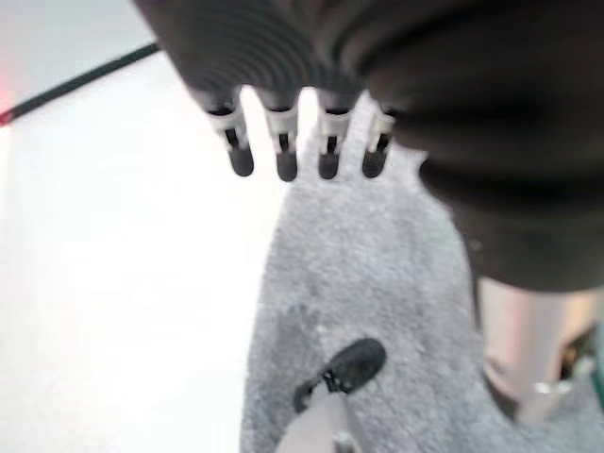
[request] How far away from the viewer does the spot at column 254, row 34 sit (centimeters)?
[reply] 6.8
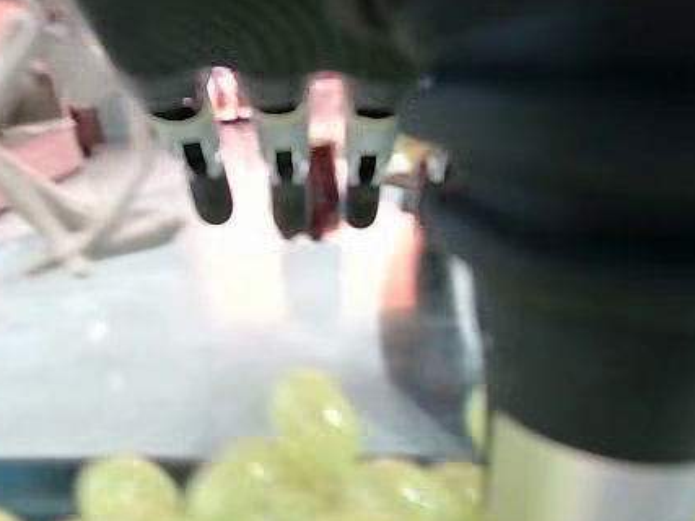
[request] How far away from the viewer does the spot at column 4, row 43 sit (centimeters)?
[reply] 35.3
